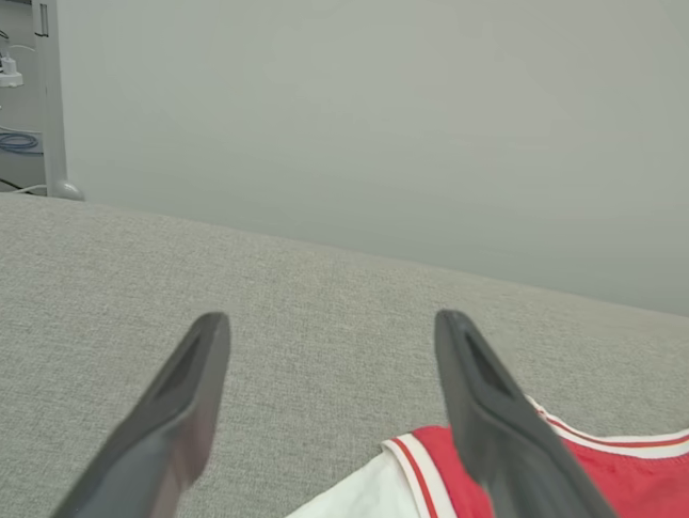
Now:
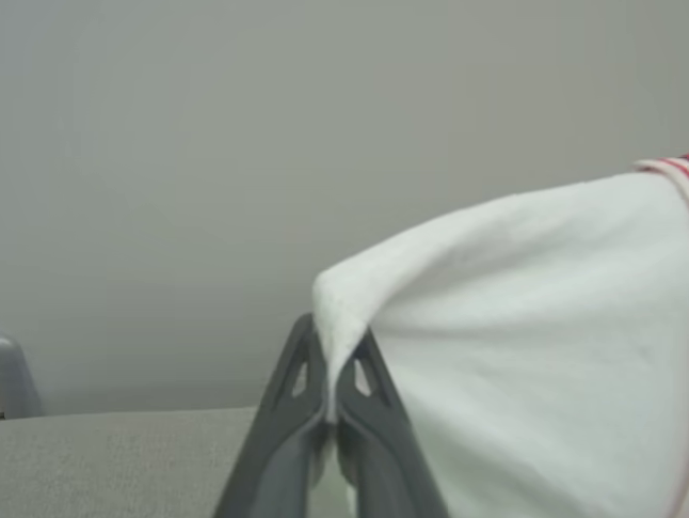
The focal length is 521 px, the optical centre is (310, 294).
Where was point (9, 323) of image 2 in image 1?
[80, 175]
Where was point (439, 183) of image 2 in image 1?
[489, 89]
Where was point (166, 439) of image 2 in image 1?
[205, 227]
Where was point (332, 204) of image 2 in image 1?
[387, 94]
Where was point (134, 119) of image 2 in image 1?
out of view
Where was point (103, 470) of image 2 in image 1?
[148, 227]
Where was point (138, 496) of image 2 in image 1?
[174, 244]
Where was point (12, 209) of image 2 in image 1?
[109, 52]
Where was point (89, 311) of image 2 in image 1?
[151, 169]
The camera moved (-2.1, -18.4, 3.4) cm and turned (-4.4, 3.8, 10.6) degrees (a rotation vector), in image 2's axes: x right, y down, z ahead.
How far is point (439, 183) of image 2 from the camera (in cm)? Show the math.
Match in image 1: (489, 89)
Lens distortion: small
Corrected for the turn = (489, 89) rotated by (4.4, -3.8, -10.6) degrees = (412, 18)
Shift in y = 18 - 183 = -165 px
Pixels from centre = 18 - 294 = -276 px
Depth = (focal length * move down - pixels from centre * move ahead) / shift = (521 * (-18.4) - (-276) * 3.4) / (-165) = (-9586.4 - (-938.4)) / (-165) = -8648 / (-165) = 52.4 cm
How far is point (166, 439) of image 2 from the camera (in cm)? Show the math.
Match in image 1: (205, 227)
Lens distortion: small
Corrected for the turn = (205, 227) rotated by (4.4, -3.8, -10.6) degrees = (153, 209)
Shift in y = 209 - 439 = -230 px
Pixels from centre = 209 - 294 = -85 px
Depth = (focal length * move down - pixels from centre * move ahead) / shift = (521 * (-18.4) - (-85) * 3.4) / (-230) = (-9586.4 - (-289)) / (-230) = -9297.4 / (-230) = 40.4 cm
